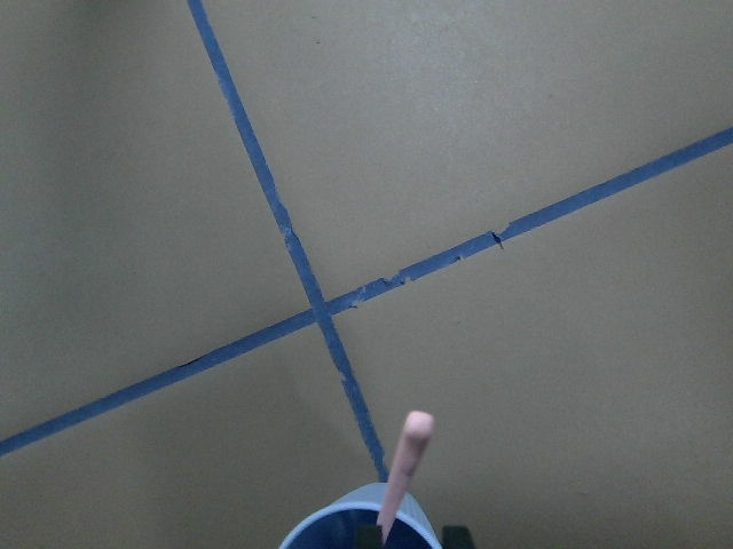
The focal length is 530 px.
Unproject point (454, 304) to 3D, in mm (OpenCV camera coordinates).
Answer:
(56, 21, 345)

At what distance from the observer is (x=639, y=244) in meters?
0.339

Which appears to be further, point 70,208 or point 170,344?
point 70,208

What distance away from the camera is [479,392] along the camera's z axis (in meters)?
0.334

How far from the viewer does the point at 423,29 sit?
380 millimetres

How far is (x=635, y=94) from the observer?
0.355 meters

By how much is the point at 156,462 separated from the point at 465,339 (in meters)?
0.219

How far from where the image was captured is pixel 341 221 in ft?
1.190

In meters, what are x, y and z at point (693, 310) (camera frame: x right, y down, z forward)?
(0.202, 0.024, 0.329)

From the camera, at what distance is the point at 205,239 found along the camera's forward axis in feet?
1.218

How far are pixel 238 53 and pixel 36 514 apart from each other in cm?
35.1

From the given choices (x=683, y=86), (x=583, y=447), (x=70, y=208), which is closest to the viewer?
(x=583, y=447)

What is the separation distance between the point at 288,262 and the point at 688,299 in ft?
0.847

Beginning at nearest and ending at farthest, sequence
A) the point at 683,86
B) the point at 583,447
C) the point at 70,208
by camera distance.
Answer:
the point at 583,447
the point at 683,86
the point at 70,208

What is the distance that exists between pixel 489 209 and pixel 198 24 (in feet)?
0.852

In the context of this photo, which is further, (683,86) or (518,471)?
(683,86)

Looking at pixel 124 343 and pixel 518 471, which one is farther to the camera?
pixel 124 343

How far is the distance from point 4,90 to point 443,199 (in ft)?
1.152

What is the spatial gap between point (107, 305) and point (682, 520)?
1.288 ft

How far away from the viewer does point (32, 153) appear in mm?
398

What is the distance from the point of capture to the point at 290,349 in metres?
0.352

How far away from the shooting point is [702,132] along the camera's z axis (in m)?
0.346

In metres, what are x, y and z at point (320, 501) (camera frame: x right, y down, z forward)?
(-0.030, 0.145, 0.334)
